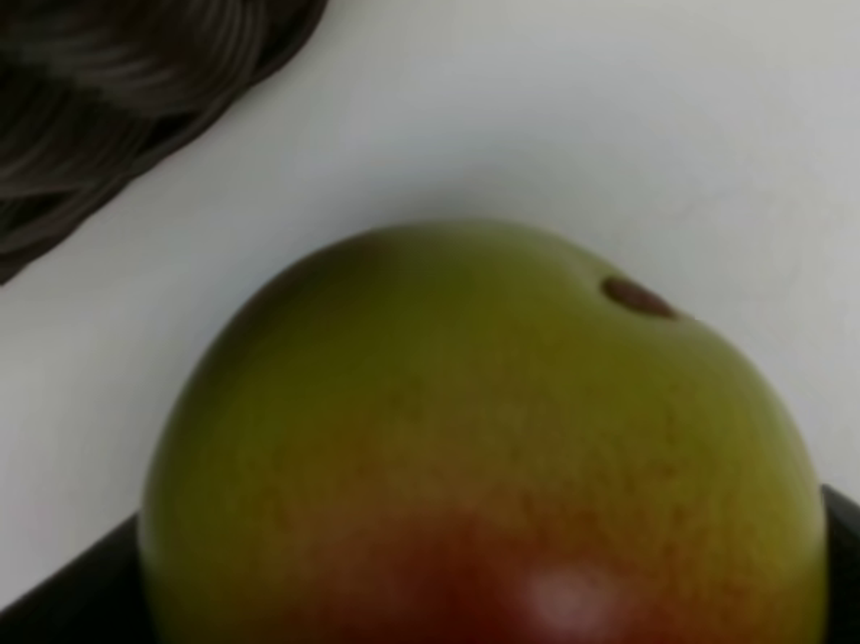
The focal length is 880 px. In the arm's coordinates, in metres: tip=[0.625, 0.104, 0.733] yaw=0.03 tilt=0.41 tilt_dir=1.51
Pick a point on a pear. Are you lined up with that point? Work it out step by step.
Pear: at (484, 442)
Going straight down, the gripper lands at: (497, 516)
Error right in the image ~ -0.004 m
Error up in the image ~ 0.018 m
Image right, in the arm's axes = (cos(yaw), sin(yaw)) = (cos(0.03), sin(0.03)) = (1.000, 0.030)
Image up, in the arm's axes = (-sin(yaw), cos(yaw)) = (-0.030, 1.000)
Move = error right * image right + error up * image up = -0.004 * (1.000, 0.030) + 0.018 * (-0.030, 1.000) = (-0.005, 0.018) m
Target = tip + move = (0.625, 0.104) + (-0.005, 0.018) = (0.620, 0.122) m
Distance to move = sqrt((-0.005)**2 + 0.018**2) = 0.019 m
Lined up (within 0.02 m)? 0.019 < 0.02, so yes
